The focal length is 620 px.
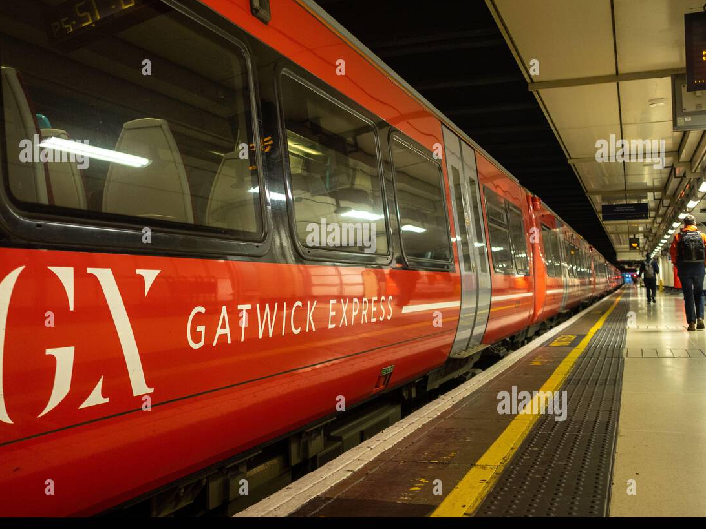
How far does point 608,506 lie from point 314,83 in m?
2.51

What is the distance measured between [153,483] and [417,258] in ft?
9.06

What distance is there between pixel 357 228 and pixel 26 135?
2.16 meters

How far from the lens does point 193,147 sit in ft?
8.51

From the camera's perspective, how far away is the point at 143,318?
6.56 feet

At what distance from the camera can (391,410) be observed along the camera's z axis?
4.61 m

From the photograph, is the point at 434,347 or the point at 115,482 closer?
the point at 115,482

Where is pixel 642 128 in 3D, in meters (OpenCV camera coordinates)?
(5.70, -2.68, 12.27)

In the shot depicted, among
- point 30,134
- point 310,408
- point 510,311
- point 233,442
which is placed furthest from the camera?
point 510,311

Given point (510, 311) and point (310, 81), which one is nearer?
point (310, 81)

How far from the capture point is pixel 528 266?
9.55 meters

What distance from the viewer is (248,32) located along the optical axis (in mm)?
2807

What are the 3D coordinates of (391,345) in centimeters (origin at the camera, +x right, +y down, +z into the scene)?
(25, 53, 400)

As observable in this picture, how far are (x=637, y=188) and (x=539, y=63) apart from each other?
1337 centimetres

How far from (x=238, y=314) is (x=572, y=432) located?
2.42m

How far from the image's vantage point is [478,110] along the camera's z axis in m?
13.0

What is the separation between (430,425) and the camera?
405 cm

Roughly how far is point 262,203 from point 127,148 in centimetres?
71

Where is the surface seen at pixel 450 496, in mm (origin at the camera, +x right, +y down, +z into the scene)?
(439, 1041, 2768)

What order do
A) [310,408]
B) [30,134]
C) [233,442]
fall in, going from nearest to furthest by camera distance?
[30,134]
[233,442]
[310,408]

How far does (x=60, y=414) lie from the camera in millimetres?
1722

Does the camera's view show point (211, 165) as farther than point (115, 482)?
Yes

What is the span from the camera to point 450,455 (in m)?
3.39
